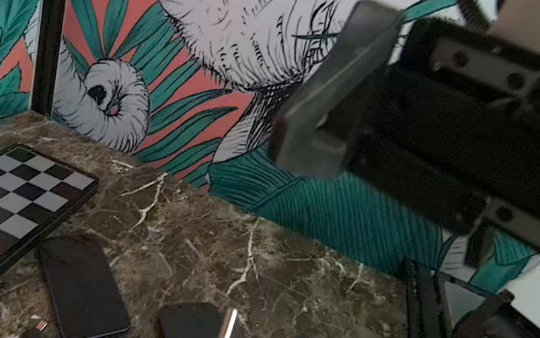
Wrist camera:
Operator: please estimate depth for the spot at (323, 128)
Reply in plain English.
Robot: It's about 18 cm away.
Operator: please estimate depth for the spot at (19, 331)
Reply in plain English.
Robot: It's about 42 cm away.
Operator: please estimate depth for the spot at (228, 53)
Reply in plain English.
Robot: It's about 75 cm away.
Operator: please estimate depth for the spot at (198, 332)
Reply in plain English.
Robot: It's about 50 cm away.
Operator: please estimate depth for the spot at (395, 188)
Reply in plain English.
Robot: It's about 20 cm away.
